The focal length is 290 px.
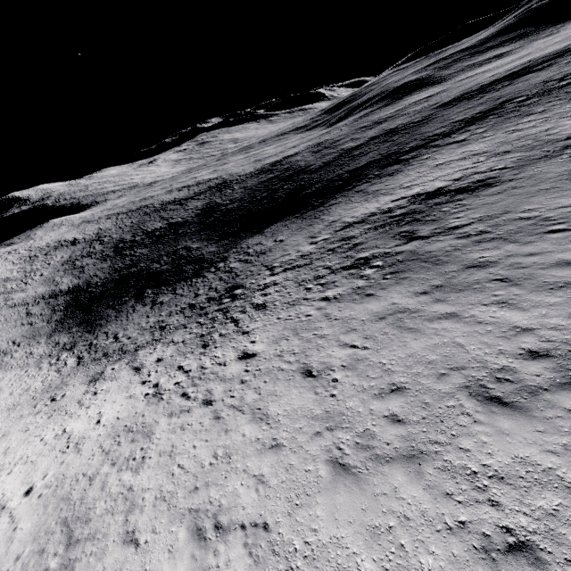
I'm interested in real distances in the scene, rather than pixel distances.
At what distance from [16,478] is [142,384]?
684cm

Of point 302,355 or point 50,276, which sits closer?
point 302,355

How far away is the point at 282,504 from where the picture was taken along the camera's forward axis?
7160mm

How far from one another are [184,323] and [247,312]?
29.8ft

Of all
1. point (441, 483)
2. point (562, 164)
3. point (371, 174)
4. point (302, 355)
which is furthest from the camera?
point (371, 174)

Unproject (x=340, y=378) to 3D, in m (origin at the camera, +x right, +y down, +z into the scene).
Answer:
(1.98, 3.37, 10.33)

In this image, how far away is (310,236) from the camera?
29672 millimetres

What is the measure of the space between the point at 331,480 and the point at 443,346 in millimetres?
5485

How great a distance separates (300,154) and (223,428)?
232 ft

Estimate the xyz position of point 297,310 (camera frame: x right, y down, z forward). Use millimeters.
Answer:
(730, 1488, 17312)

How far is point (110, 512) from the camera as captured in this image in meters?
9.43

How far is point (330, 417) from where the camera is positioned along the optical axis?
899 cm

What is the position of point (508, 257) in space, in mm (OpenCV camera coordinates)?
(9375, -1179, 11977)

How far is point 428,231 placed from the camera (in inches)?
698

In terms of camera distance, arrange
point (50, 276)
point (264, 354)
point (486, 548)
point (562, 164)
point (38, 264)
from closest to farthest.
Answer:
point (486, 548)
point (264, 354)
point (562, 164)
point (50, 276)
point (38, 264)

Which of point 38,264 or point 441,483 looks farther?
point 38,264

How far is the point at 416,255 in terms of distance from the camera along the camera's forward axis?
52.3ft

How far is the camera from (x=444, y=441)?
681 centimetres

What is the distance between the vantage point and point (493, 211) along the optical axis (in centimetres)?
1600

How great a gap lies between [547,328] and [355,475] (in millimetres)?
6899

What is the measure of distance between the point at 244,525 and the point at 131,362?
21191 mm

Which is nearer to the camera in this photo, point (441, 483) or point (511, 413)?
point (441, 483)

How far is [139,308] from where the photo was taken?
39188 mm
